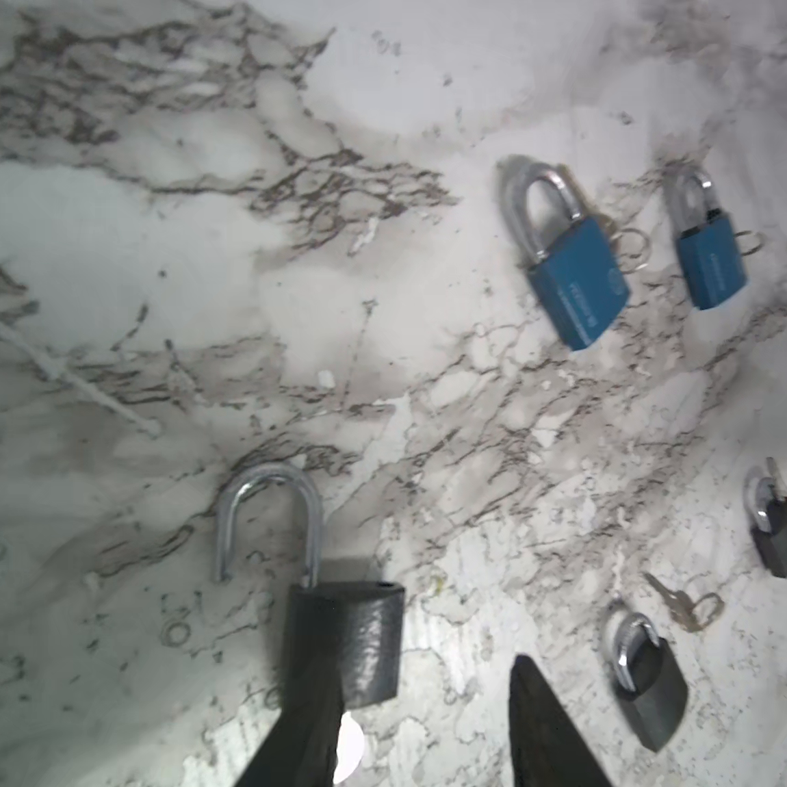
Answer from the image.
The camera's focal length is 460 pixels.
### In top-left-origin pixel coordinates, is the y of the large blue padlock at (577, 280) minus the y of the small grey padlock at (650, 682) negative or positive?
negative

### If a grasp were aimed at the exact centre of this view, on which side of the gripper would the large blue padlock at (577, 280) be, left or right?
right

